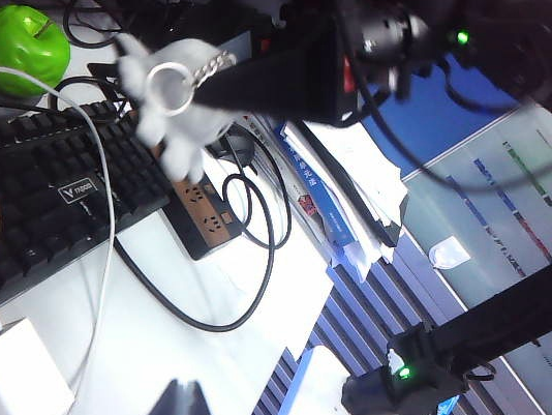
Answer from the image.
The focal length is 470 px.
How far is the fingertip position from the power strip at 204,221? I need it in cm. A rough figure will do. 45
